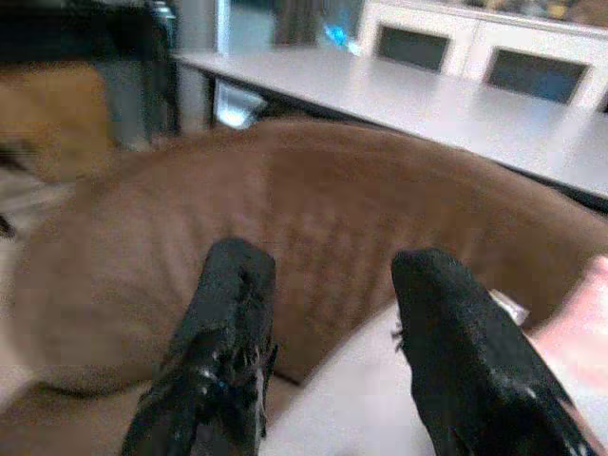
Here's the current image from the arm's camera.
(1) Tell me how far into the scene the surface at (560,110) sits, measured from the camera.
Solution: 33.8 in
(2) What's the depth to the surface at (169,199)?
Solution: 19.4 in
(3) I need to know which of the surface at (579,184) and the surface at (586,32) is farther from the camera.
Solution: the surface at (586,32)
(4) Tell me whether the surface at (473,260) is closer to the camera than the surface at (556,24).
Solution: yes
